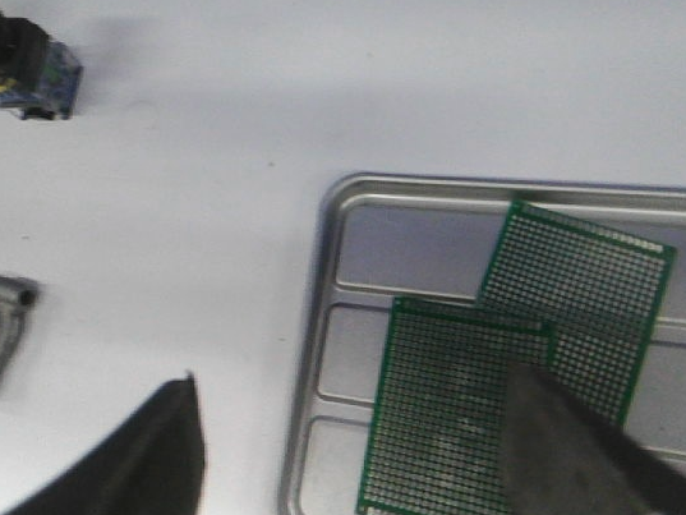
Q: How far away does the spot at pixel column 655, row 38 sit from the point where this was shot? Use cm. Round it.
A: About 27 centimeters.
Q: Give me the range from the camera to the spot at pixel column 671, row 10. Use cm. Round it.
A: About 27 centimeters.
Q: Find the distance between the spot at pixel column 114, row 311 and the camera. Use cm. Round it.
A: About 28 centimeters.
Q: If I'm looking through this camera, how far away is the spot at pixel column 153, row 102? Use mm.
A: About 315 millimeters.
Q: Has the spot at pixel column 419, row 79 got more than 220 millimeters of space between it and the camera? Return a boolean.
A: True
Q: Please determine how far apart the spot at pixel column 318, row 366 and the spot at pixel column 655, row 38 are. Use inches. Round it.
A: About 8 inches.
